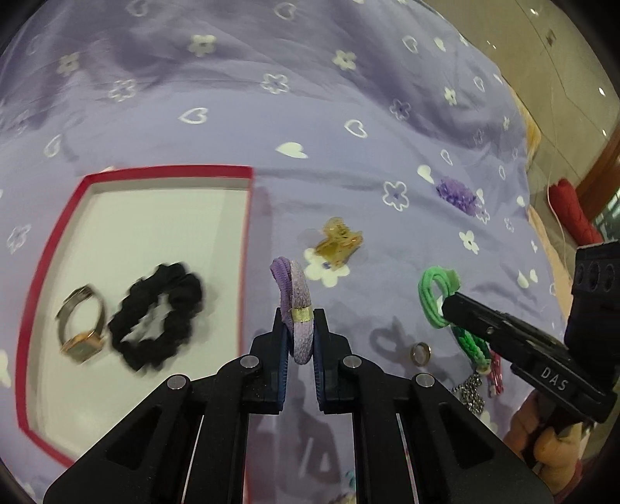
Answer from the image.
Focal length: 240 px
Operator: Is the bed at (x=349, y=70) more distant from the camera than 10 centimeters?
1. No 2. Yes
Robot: 2
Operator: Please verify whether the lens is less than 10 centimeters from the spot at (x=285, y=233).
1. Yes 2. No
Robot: 2
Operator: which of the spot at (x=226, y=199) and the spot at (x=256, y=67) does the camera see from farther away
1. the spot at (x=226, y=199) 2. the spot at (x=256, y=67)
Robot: 2
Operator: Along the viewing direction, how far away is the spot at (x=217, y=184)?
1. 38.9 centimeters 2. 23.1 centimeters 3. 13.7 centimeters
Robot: 2
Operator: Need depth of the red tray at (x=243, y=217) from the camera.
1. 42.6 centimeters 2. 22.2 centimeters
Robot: 2
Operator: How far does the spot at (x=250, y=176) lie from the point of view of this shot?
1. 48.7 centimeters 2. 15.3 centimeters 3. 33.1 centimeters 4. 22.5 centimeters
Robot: 4
